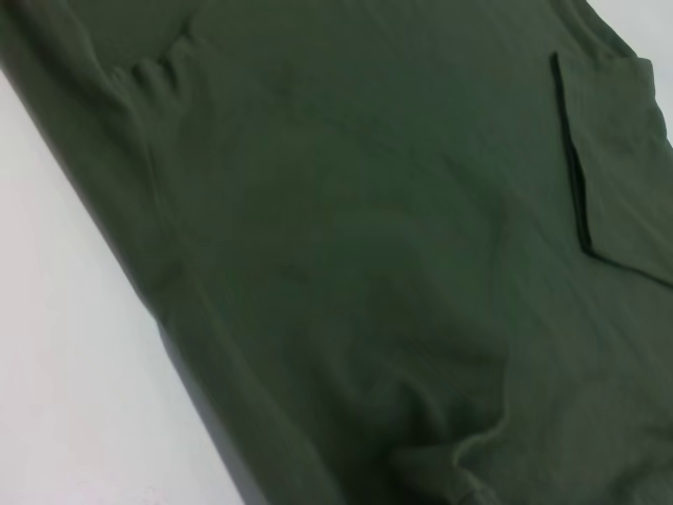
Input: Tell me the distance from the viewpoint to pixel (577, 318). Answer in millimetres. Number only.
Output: 337
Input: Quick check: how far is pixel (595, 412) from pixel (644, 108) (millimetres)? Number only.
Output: 293
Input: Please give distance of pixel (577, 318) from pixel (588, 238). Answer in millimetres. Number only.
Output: 66
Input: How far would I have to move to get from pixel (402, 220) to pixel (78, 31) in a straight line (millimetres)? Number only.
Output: 160
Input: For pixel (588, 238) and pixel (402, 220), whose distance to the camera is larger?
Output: pixel (588, 238)
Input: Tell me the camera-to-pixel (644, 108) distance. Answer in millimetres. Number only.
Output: 499
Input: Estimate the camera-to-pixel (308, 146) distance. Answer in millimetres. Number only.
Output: 297
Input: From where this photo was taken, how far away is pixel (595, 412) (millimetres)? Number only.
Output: 307
